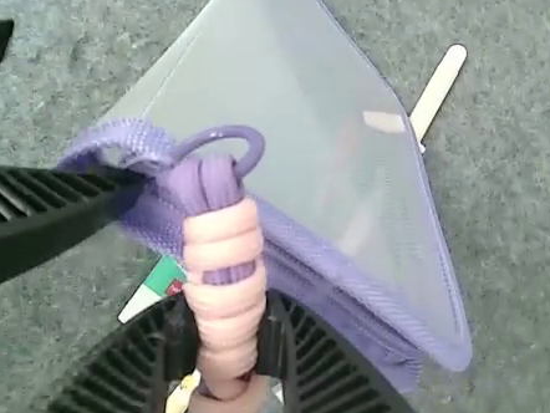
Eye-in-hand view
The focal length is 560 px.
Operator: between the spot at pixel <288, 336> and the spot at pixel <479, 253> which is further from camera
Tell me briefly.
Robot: The more distant is the spot at pixel <479, 253>.
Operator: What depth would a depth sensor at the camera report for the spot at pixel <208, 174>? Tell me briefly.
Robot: Approximately 3.9 inches.
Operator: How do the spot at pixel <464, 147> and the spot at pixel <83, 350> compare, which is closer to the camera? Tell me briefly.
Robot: The nearer one is the spot at pixel <83, 350>.
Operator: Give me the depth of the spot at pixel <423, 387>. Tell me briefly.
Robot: Roughly 11.8 inches.
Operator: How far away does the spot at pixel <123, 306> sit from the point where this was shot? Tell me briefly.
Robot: Maybe 11.3 inches.
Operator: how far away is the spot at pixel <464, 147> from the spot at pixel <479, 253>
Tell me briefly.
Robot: They're about 2.4 inches apart.
